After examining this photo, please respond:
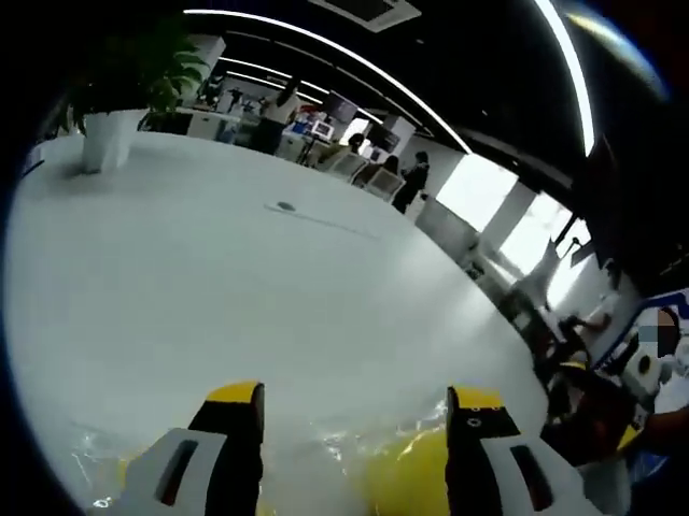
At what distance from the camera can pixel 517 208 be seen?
3.607 m

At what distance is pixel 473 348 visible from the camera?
0.361 metres

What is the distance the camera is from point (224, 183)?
0.374 m

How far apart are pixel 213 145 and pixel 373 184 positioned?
239.6 cm

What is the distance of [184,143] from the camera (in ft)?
1.517

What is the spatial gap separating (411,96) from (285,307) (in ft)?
14.578

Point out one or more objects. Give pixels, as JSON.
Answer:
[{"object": "yellow block", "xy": [415, 473]}]

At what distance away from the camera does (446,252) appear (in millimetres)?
1415

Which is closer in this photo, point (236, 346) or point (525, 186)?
point (236, 346)

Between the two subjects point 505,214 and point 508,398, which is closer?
point 508,398

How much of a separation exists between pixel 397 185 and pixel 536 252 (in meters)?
3.010

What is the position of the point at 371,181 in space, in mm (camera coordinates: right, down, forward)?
(195, -1245, 2702)

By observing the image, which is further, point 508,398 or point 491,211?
point 491,211

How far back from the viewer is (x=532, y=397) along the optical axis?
1.084ft

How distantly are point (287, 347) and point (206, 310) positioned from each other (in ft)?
0.268

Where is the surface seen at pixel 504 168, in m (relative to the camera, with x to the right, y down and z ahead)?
(3.213, -2.414, 3.742)

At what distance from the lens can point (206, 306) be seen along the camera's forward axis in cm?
16.9

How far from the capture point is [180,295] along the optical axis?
159 millimetres
